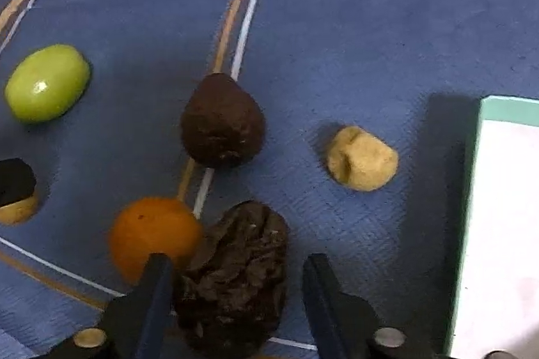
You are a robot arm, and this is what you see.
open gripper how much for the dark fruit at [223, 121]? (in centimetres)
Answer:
approximately 3.5 cm
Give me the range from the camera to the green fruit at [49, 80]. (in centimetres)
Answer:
approximately 19.0 cm
